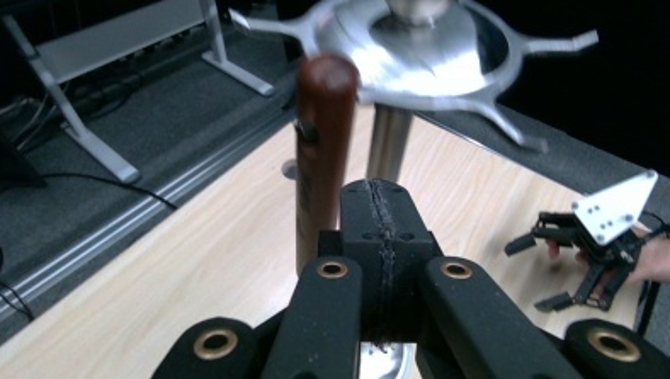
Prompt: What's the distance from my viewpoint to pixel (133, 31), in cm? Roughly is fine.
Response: 156

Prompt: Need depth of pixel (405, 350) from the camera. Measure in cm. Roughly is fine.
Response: 44

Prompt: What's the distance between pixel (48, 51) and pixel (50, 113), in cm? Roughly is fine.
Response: 38

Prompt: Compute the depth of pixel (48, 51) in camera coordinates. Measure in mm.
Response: 1349

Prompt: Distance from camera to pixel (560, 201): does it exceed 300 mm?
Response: Yes.

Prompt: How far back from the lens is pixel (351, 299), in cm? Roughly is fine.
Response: 6

